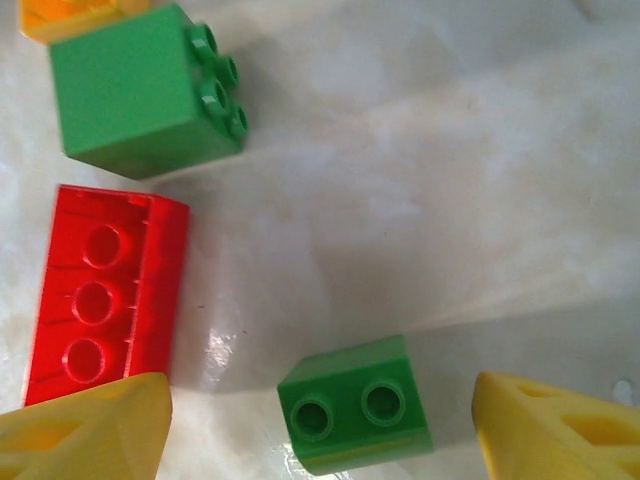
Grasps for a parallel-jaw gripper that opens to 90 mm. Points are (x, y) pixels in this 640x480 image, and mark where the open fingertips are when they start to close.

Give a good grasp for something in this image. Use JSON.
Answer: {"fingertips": [[25, 278], [252, 282]]}

